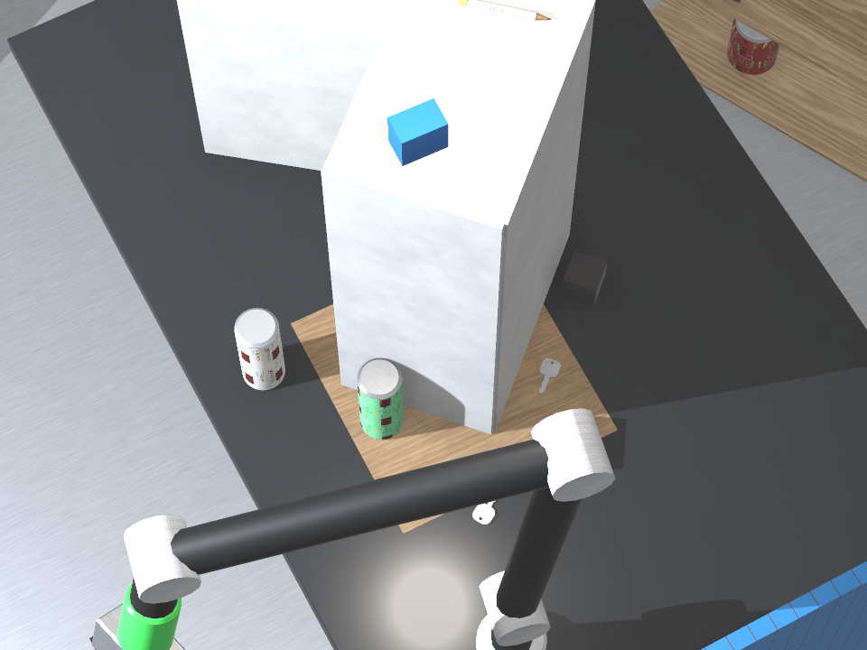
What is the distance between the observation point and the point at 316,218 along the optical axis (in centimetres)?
295.9

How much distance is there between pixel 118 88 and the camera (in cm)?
304.1

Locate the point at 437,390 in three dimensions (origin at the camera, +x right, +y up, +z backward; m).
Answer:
(0.005, -0.078, -2.769)

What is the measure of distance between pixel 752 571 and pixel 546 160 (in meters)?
0.602

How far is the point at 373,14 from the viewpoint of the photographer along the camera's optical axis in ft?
8.610

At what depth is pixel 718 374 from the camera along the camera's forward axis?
9.402ft

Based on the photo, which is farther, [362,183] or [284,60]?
[284,60]

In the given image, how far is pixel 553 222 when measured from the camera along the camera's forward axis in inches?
107.37

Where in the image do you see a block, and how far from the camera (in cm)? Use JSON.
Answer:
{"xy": [417, 132], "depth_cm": 233.3}

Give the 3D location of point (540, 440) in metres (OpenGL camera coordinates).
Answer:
(0.101, -0.109, -2.193)

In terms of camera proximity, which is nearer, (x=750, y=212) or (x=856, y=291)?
(x=750, y=212)

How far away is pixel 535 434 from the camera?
7.225ft

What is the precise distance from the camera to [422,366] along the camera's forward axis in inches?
107.07

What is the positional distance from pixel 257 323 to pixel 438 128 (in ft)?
1.654

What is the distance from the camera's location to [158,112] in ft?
9.926

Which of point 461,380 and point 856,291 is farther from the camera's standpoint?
point 856,291

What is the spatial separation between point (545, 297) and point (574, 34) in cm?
53.8

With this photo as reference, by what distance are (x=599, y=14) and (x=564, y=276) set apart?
41.7 centimetres
